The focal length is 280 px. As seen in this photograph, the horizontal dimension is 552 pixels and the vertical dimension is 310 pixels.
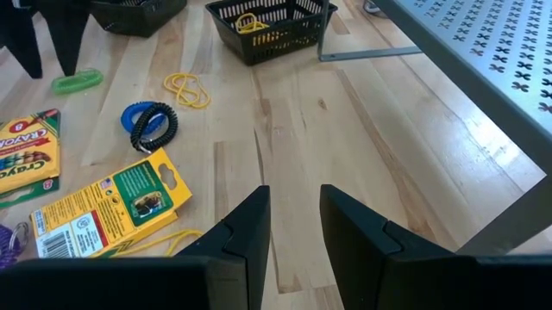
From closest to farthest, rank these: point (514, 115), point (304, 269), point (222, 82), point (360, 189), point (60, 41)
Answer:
point (514, 115), point (304, 269), point (360, 189), point (60, 41), point (222, 82)

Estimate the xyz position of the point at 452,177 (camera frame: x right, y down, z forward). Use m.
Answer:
(0.166, 0.023, 0.261)

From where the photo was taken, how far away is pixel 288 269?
208 millimetres

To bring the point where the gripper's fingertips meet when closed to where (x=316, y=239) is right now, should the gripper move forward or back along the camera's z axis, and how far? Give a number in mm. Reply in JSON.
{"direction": "forward", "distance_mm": 113}

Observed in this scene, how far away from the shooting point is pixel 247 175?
0.27 meters

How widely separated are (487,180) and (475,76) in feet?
0.55

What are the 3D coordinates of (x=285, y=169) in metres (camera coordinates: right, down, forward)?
(0.011, 0.015, 0.269)

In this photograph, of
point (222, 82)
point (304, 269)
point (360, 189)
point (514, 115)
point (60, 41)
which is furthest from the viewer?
point (222, 82)

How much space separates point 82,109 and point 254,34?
22.4 centimetres

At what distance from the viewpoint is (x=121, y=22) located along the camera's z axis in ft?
1.40

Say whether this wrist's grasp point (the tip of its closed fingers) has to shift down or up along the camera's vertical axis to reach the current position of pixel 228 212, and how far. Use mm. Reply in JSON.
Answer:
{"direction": "down", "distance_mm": 31}

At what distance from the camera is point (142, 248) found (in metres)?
0.22

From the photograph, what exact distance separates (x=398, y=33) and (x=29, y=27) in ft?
1.59

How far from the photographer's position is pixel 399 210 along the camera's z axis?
239 mm

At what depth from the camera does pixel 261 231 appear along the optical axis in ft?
0.25

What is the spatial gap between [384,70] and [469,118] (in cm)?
12.1

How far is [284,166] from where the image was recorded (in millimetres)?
272

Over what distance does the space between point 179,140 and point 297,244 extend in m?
0.16

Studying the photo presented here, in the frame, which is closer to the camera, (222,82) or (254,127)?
(254,127)

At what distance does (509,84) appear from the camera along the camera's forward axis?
0.13 meters

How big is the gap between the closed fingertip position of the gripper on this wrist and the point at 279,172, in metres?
0.16

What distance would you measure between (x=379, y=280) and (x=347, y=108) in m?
0.28

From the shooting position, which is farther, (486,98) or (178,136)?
(178,136)

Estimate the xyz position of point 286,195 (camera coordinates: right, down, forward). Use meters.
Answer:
(0.011, 0.037, 0.250)

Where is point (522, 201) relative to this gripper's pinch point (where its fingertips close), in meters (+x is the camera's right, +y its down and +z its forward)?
(0.101, 0.003, 0.016)

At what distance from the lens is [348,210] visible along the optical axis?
8.2cm
